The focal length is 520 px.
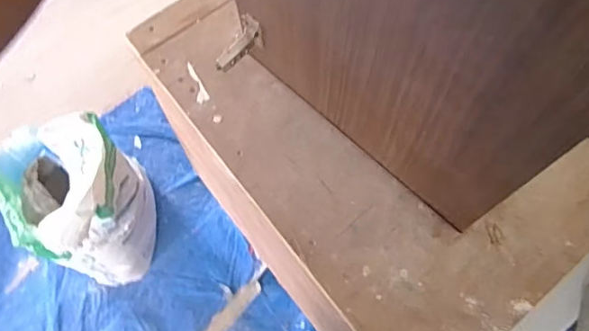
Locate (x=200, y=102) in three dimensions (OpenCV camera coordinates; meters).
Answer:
(-0.136, -0.092, 0.748)

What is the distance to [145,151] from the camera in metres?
1.504

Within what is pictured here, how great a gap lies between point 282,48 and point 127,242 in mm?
742

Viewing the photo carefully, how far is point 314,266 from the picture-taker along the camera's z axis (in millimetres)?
671

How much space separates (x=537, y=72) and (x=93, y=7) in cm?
157.7

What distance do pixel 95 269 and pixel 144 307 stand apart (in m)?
0.193

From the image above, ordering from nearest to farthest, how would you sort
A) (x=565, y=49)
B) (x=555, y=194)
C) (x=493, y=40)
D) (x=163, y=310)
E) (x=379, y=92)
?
(x=565, y=49), (x=493, y=40), (x=379, y=92), (x=555, y=194), (x=163, y=310)

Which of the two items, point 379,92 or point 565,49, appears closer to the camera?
point 565,49

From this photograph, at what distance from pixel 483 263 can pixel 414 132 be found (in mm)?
227

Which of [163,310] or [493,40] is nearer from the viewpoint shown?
[493,40]

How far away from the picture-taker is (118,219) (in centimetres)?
114.3

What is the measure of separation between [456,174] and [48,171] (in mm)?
983

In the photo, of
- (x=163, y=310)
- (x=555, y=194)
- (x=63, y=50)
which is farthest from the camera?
(x=63, y=50)

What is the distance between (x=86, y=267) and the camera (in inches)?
47.66

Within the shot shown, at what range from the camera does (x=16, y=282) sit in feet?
4.533

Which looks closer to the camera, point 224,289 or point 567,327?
point 567,327

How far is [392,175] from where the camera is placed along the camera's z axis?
703 mm

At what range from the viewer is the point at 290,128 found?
73.7 centimetres

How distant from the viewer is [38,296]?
4.462 feet

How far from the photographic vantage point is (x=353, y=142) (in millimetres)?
707

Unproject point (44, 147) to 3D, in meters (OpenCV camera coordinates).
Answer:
(-0.520, -0.038, 1.086)

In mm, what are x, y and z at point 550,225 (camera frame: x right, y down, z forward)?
(334, 77, 693)

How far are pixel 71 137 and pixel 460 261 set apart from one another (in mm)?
796
